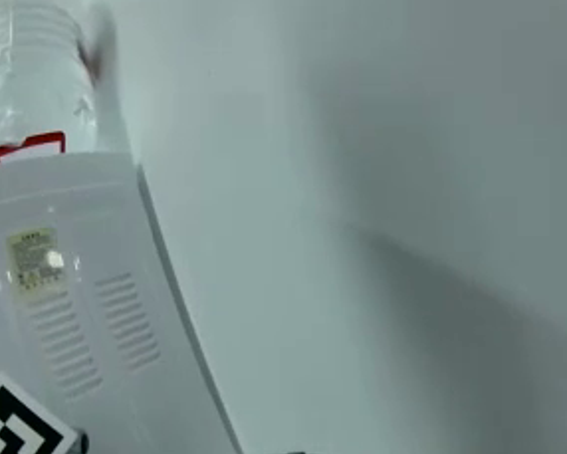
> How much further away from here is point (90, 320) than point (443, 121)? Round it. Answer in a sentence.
How much farther point (90, 320) is than point (443, 121) from the camera: 17 cm.
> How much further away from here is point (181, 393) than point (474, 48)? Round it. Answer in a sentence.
How much farther point (181, 393) is than point (474, 48) from the camera: 22 cm.
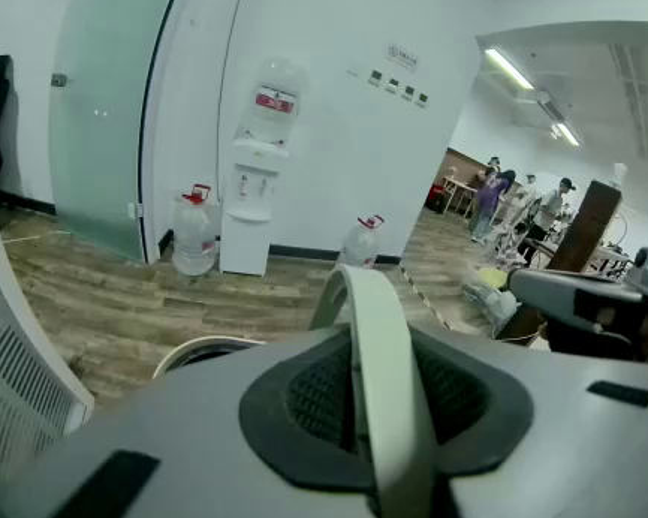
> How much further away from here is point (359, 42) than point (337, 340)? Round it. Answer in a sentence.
How much farther point (359, 42) is than point (337, 340) from the camera: 85 cm.
